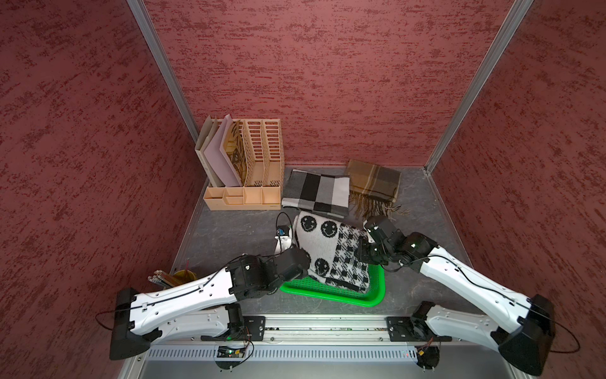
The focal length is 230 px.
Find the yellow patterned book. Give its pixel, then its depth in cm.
(234, 149), 100.9 cm
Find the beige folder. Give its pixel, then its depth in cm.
(214, 181), 99.3 cm
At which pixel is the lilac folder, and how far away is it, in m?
(222, 168), 0.990 m
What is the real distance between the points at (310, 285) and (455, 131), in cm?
93.9
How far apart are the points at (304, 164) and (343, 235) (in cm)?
56.9
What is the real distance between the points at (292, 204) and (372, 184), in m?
0.408
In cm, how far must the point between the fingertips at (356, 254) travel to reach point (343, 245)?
5.2
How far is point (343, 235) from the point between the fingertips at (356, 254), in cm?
7.6
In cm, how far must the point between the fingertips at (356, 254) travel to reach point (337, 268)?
7.9
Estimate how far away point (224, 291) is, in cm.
45.3
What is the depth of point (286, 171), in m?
1.198
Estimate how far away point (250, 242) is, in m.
0.955
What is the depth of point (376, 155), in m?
1.219
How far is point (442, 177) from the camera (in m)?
1.163
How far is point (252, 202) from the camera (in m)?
1.028
